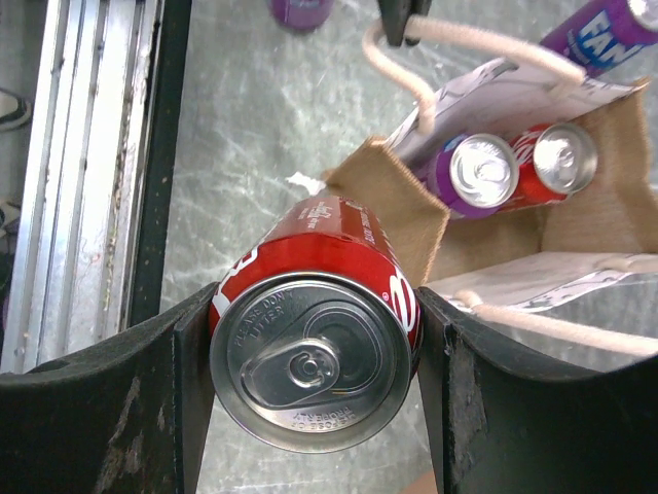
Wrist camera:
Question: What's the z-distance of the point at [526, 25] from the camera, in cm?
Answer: 43.6

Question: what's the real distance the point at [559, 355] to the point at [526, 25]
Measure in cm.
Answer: 35.9

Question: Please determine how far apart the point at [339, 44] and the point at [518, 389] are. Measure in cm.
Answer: 40.1

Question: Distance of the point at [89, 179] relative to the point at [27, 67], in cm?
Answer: 11.3

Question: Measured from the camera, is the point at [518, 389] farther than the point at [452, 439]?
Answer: No

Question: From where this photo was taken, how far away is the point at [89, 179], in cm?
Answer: 35.6

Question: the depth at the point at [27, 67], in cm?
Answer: 35.4

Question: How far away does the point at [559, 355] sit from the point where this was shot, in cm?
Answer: 43.0

